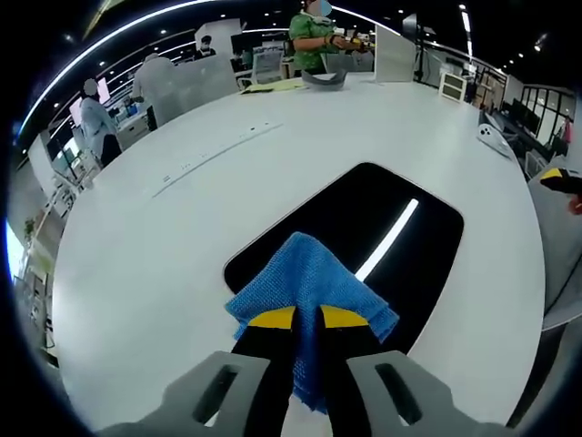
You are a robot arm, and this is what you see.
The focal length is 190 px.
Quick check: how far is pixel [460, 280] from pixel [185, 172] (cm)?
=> 41.1 cm
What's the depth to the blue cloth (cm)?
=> 11.9 cm
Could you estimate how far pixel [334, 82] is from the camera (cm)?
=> 55.7 cm
